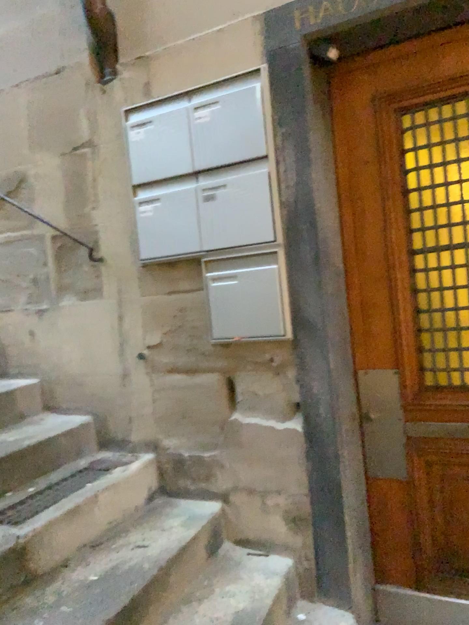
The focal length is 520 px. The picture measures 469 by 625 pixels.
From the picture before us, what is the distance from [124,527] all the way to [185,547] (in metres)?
0.26

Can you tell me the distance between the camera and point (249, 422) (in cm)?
199

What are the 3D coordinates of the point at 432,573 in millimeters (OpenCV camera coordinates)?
(733, 989, 1926)

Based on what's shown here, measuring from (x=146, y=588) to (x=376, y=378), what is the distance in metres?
1.05

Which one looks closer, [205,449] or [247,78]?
[247,78]

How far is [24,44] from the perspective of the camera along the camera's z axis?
2451mm

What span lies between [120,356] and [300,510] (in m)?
0.96

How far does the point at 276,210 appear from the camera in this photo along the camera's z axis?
6.07 ft

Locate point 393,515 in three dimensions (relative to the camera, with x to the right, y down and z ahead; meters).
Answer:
(0.61, 0.79, 1.98)

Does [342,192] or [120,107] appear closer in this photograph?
[342,192]

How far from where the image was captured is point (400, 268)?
6.27 feet

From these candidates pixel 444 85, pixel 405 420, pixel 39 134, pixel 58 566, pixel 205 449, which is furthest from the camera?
pixel 39 134

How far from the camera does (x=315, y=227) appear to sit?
5.92ft

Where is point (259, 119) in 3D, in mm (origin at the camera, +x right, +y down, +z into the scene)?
(91, -664, 1865)

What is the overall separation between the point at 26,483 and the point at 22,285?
104 centimetres

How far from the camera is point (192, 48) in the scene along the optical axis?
79.1 inches

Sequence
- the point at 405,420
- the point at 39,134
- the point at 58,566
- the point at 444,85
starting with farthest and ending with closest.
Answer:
1. the point at 39,134
2. the point at 405,420
3. the point at 444,85
4. the point at 58,566

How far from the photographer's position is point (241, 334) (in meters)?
1.92

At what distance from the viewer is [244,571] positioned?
1.80 m

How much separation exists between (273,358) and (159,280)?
0.59 metres

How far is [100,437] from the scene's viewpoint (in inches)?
89.4

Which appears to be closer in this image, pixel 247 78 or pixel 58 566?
pixel 58 566

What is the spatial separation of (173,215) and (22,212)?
88cm
